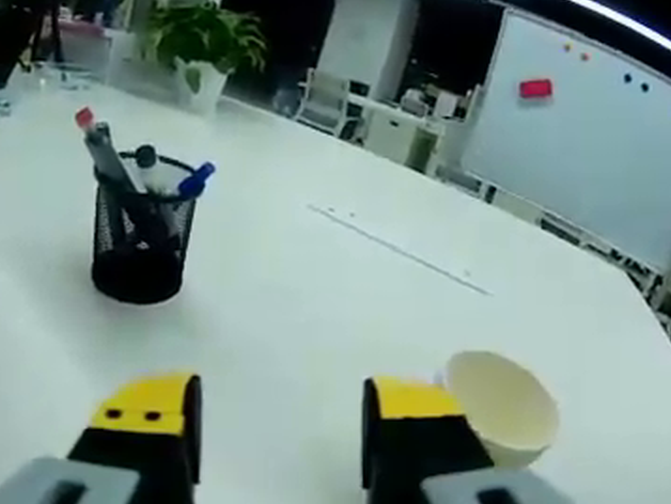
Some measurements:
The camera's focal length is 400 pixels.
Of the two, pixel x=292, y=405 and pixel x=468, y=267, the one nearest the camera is pixel x=292, y=405.
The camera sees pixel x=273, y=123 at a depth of 114.0 cm.
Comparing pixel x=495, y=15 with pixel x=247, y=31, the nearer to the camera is pixel x=247, y=31.
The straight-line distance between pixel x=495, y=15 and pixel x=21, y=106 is 592.9 cm.
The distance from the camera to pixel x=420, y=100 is 531.5 cm.
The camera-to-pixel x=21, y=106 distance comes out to 58.1 cm.
